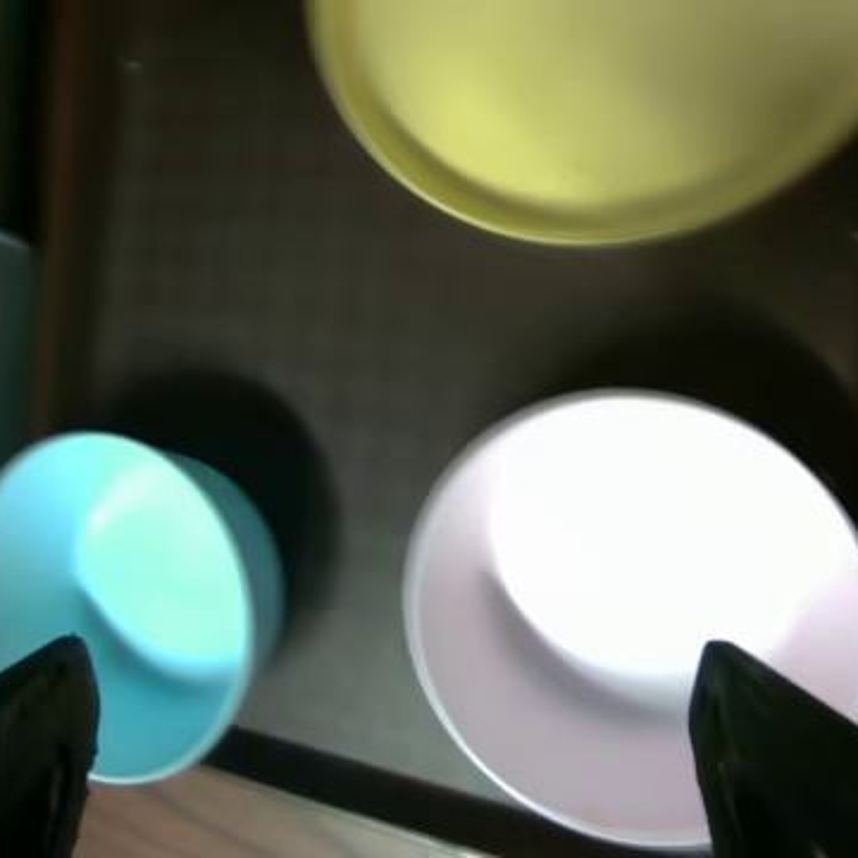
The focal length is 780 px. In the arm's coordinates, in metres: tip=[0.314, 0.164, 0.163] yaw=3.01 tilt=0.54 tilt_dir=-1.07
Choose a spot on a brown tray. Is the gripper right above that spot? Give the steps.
Brown tray: pixel (299, 330)
Where the gripper would land: (560, 533)
Error right in the image ≈ -0.094 m
Error up in the image ≈ 0.070 m
Image right, in the arm's axes = (cos(yaw), sin(yaw)) = (cos(3.01), sin(3.01)) = (-0.991, 0.131)
Image up, in the arm's axes = (-sin(yaw), cos(yaw)) = (-0.131, -0.991)
Move = error right × image right + error up × image up = -0.094 × (-0.991, 0.131) + 0.070 × (-0.131, -0.991) = (0.084, -0.082) m
Goal = tip + move = (0.314, 0.164) + (0.084, -0.082) = (0.398, 0.082) m
Distance to move = √(0.084² + (-0.082)²) = 0.117 m
Lined up (within 0.02 m)? 0.117 ≥ 0.02, so no
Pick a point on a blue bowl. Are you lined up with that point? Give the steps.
Blue bowl: pixel (122, 558)
Where the gripper would land: (560, 533)
Error right in the image ≈ -0.171 m
Error up in the image ≈ -0.019 m
Image right, in the arm's axes = (cos(yaw), sin(yaw)) = (cos(3.01), sin(3.01)) = (-0.991, 0.131)
Image up, in the arm's axes = (-sin(yaw), cos(yaw)) = (-0.131, -0.991)
Move = error right × image right + error up × image up = -0.171 × (-0.991, 0.131) + (-0.019) × (-0.131, -0.991) = (0.172, -0.004) m
Goal = tip + move = (0.314, 0.164) + (0.172, -0.004) = (0.486, 0.160) m
Distance to move = √(0.172² + (-0.004)²) = 0.172 m
Lined up (within 0.02 m)? 0.172 ≥ 0.02, so no
